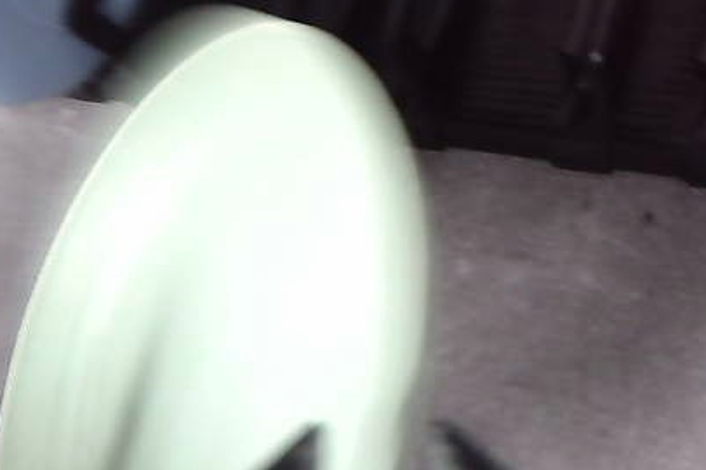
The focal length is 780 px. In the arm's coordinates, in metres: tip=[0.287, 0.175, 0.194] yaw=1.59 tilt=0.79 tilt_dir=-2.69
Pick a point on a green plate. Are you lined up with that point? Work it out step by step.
Green plate: pixel (273, 274)
Spot straight below the gripper: (403, 450)
Gap right in the picture ≈ -0.049 m
Gap up in the picture ≈ 0.052 m
Picture right, in the arm's axes = (cos(yaw), sin(yaw)) = (cos(1.59), sin(1.59)) = (-0.019, 1.000)
Picture up, in the arm's axes = (-sin(yaw), cos(yaw)) = (-1.000, -0.019)
Move = gap right · picture right + gap up · picture up = -0.049 · (-0.019, 1.000) + 0.052 · (-1.000, -0.019) = (-0.051, -0.050) m
New position = tip + move = (0.287, 0.175) + (-0.051, -0.050) = (0.236, 0.125) m
Length of the move = √((-0.051)² + (-0.050)²) = 0.071 m
Lined up (within 0.02 m)? 0.071 ≥ 0.02, so no
